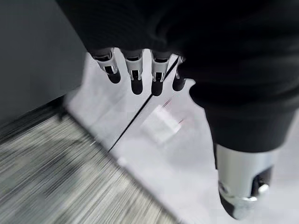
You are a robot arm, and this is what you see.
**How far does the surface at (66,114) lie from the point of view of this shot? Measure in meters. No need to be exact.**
The depth is 0.58 m.

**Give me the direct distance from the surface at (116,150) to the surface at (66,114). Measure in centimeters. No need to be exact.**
Looks like 25 cm.

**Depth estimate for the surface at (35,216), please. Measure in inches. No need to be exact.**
Approximately 18 in.

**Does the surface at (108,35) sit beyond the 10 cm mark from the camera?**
No

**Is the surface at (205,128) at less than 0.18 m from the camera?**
No

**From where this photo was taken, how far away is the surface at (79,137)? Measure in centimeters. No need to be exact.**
It's 63 cm away.

